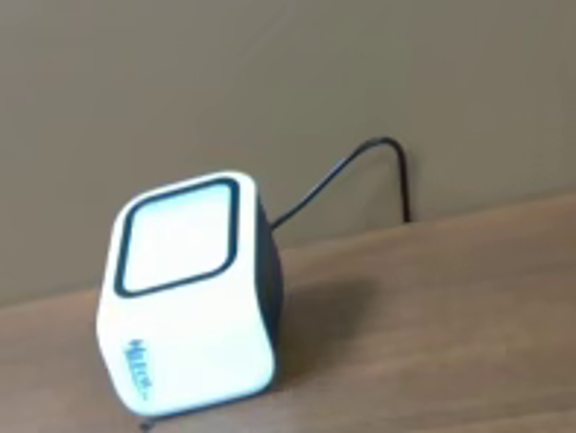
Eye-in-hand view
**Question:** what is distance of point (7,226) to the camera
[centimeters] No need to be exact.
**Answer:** It's 73 centimeters away.

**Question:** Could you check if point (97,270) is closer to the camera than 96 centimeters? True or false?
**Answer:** true

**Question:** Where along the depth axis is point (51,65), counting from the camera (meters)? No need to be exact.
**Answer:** Roughly 0.66 meters.

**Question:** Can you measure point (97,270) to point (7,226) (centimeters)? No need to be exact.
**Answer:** approx 7 centimeters

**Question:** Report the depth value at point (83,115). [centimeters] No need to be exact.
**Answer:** Looks like 67 centimeters.

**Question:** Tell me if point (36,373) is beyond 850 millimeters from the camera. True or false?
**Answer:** false

